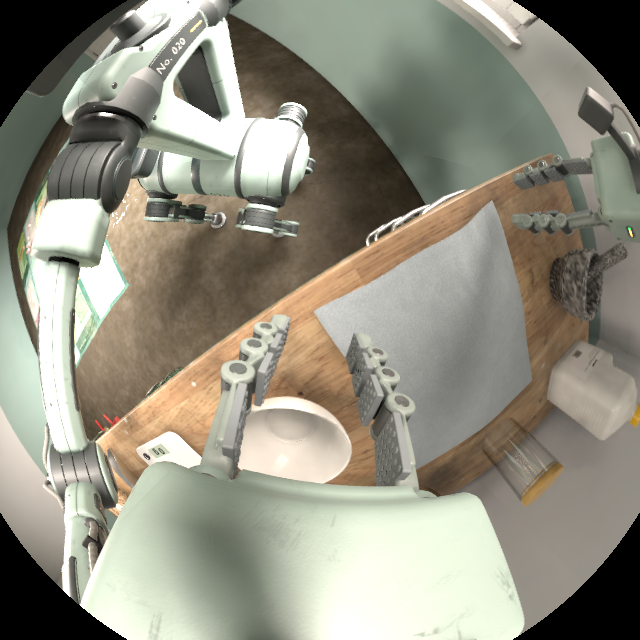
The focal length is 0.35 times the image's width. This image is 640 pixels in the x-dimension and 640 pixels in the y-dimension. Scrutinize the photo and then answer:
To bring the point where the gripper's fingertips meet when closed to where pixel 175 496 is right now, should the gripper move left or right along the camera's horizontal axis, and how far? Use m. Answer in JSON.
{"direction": "left", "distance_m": 0.025}

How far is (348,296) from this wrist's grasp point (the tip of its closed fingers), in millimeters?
118

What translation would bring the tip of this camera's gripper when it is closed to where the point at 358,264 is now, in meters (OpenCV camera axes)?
(0.044, -0.082, 0.097)

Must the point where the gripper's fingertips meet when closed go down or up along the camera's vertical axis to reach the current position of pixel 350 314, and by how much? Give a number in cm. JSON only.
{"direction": "up", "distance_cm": 2.6}

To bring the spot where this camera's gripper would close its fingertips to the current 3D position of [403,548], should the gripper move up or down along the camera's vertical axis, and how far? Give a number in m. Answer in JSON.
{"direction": "down", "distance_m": 0.022}

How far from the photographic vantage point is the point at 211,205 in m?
1.02

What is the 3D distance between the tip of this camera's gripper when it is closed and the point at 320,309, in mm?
111

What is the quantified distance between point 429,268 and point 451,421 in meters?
0.26

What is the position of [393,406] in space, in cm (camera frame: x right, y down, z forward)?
(3.2, 3.8, 9.0)

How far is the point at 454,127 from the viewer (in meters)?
0.50

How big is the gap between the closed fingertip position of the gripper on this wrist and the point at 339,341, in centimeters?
11.9

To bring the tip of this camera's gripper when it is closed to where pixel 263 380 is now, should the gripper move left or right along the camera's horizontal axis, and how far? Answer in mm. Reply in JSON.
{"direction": "left", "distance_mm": 24}

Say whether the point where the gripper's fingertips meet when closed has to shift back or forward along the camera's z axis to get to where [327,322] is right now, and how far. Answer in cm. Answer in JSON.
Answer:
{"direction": "forward", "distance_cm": 11.0}

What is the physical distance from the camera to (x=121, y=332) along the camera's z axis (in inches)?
45.76

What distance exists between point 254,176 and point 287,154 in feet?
0.33

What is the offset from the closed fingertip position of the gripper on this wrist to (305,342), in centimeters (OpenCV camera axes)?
(-1.6, 0.7, 11.7)

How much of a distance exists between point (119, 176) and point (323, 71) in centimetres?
151.7

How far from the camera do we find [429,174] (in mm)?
848

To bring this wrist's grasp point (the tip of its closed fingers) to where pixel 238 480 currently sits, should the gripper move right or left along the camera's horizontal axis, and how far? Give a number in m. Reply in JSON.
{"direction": "left", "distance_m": 0.017}

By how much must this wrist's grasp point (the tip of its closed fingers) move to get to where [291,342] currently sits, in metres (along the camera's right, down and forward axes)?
(-0.033, 0.007, 0.116)
